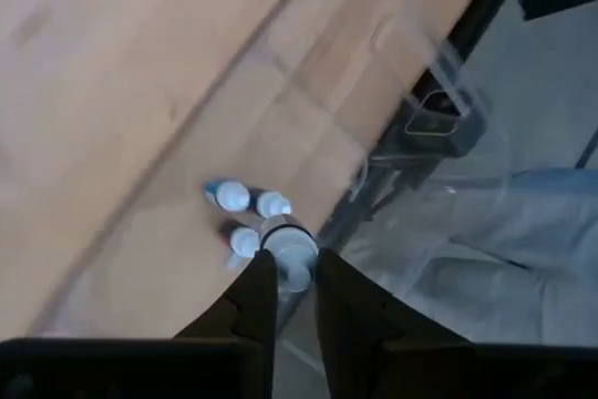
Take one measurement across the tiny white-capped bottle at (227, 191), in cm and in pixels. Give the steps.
True size ≈ 1.9 cm
Edges: (227, 180), (227, 211)
Apparent size = 211 − 180 = 31 px
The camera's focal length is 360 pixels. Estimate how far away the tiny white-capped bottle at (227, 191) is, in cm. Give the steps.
Distance from the camera = focal length × true size ÷ apparent size = 360 × 1.9 ÷ 31 = 22.1 cm
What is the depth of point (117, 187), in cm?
22.5
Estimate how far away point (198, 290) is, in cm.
25.7
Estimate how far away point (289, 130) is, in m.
0.265
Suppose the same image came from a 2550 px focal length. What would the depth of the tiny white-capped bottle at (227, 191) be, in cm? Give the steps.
Distance from the camera = focal length × true size ÷ apparent size = 2550 × 1.9 ÷ 31 = 156.3 cm
